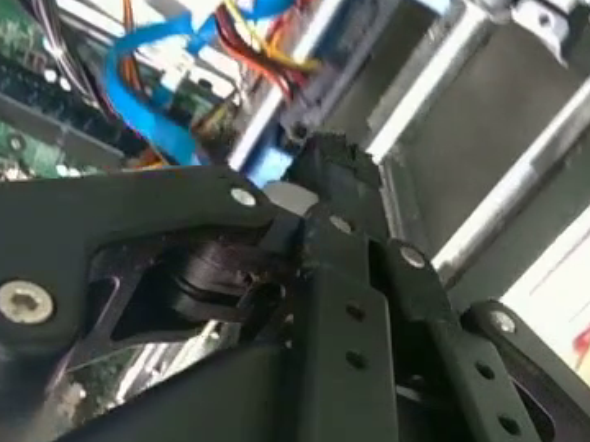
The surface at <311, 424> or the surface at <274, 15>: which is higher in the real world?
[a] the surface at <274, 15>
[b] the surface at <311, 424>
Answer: b
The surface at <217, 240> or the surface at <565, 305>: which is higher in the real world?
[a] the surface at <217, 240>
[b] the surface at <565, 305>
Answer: a
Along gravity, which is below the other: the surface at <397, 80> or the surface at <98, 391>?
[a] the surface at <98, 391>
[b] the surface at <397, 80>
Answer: a
